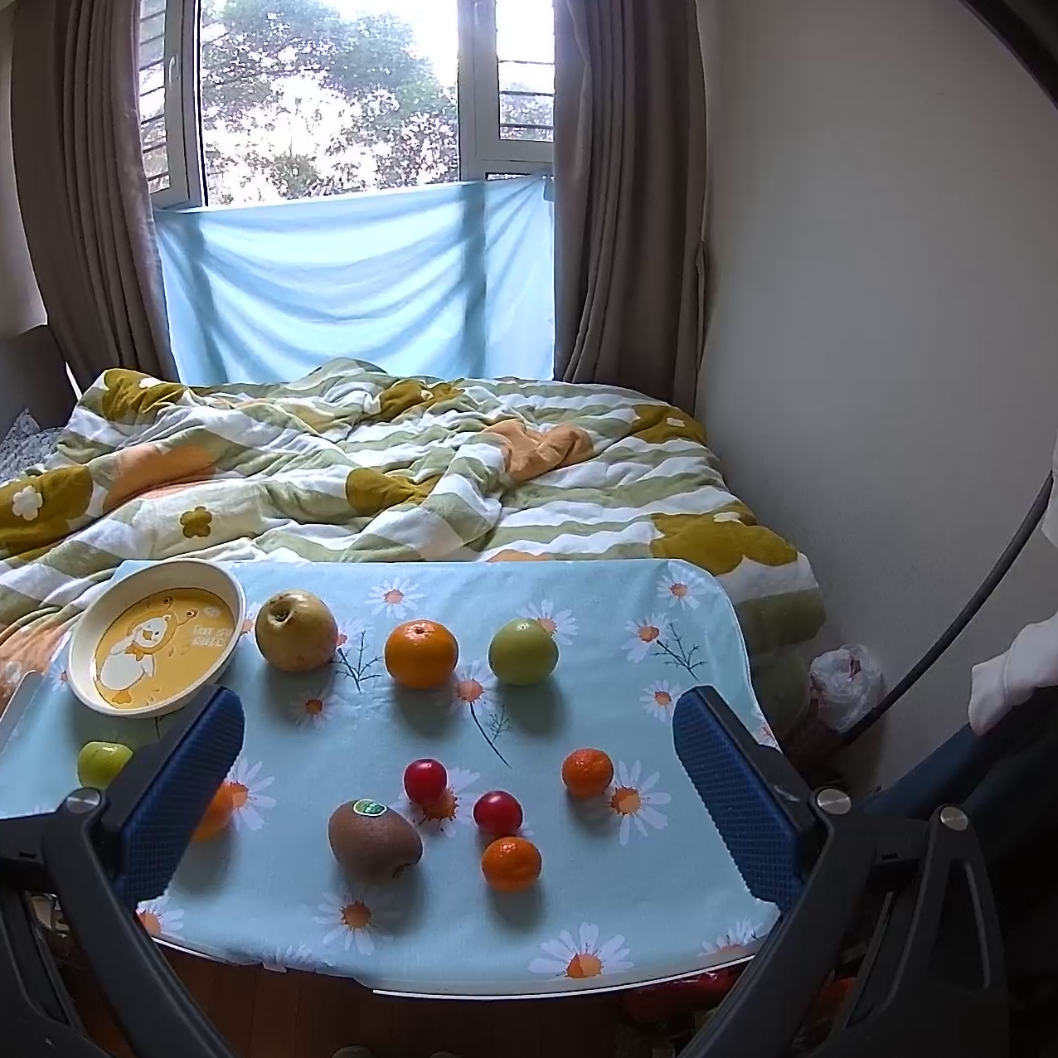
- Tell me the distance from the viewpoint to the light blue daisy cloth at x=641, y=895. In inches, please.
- About 10.3 in.
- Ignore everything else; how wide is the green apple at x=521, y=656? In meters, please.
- About 0.053 m.
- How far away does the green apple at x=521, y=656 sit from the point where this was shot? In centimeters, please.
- About 38.5 cm.
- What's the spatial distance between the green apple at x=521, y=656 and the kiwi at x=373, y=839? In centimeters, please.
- About 17.9 cm.
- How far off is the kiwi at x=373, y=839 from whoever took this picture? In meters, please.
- About 0.270 m.
